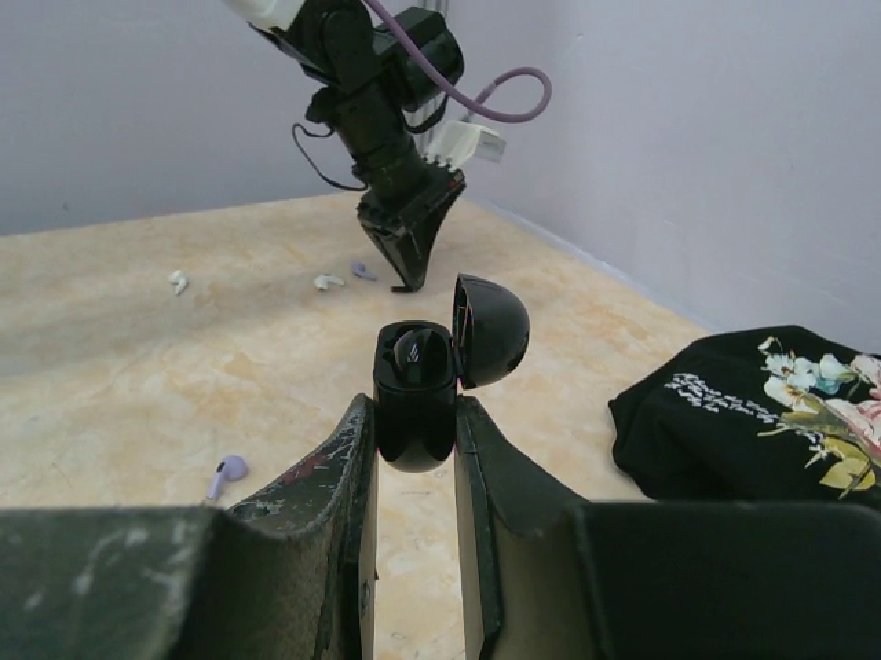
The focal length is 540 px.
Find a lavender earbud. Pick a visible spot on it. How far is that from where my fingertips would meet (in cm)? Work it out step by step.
Where the fingertips would meet: at (426, 407), depth ~ 14.9 cm
Lavender earbud: at (234, 468), depth ~ 35.0 cm
Forward = object depth - fingertip depth = 35.0 - 14.9 = 20.1 cm
Right of the fingertips ~ -13.0 cm
Down from the fingertips ~ 6.7 cm
Total distance = sqrt(forward**2 + right**2 + down**2) = sqrt(20.1**2 + (-13.0)**2 + 6.7**2) = 24.9 cm
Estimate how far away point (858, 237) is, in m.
0.49
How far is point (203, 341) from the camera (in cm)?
46.1
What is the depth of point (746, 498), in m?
0.33
